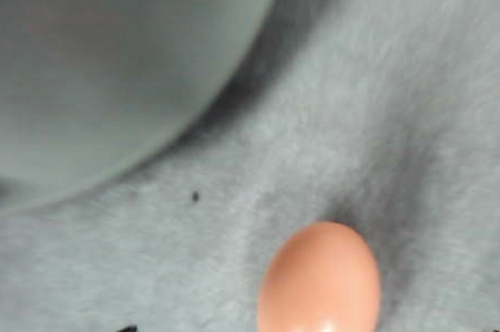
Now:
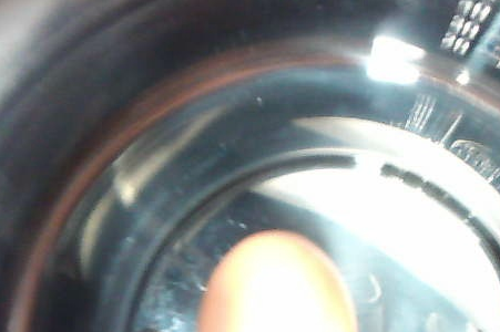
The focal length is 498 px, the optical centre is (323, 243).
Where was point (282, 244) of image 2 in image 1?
moved
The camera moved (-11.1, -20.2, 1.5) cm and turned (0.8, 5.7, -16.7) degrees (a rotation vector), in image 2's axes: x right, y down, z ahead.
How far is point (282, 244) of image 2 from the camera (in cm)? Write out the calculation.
Match in image 1: it moved, so can't triangulate
Depth by eye ≈ 12.2 cm
